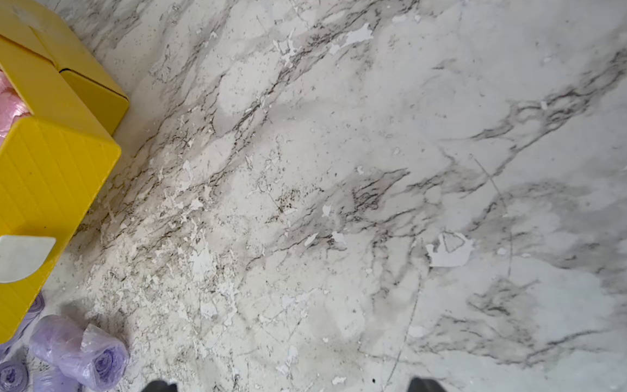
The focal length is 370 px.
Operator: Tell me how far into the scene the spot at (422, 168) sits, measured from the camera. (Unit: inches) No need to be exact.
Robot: ~9 inches
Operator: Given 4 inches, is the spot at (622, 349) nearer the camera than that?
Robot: no
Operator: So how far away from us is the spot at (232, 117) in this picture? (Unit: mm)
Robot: ~305 millimetres
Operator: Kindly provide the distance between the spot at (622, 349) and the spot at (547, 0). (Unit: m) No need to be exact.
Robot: ~0.18 metres
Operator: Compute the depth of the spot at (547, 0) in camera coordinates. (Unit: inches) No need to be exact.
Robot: ~9 inches
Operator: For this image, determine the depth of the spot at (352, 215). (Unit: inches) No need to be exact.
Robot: ~10 inches
